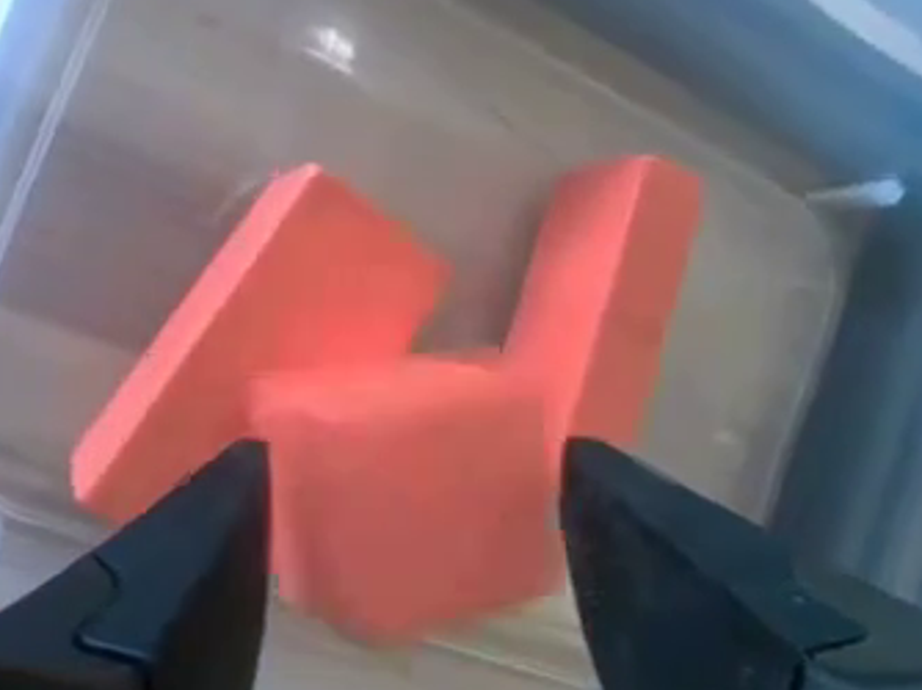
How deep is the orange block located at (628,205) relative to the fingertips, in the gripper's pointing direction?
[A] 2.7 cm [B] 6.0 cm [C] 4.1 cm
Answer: B
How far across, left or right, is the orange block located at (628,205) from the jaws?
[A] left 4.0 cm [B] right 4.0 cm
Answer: B
